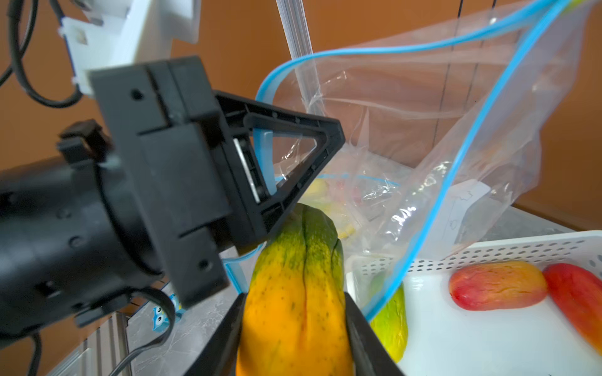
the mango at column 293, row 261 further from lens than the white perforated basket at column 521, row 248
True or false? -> false
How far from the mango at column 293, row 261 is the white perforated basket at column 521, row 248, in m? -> 0.395m
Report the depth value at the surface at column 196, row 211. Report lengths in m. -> 0.062m
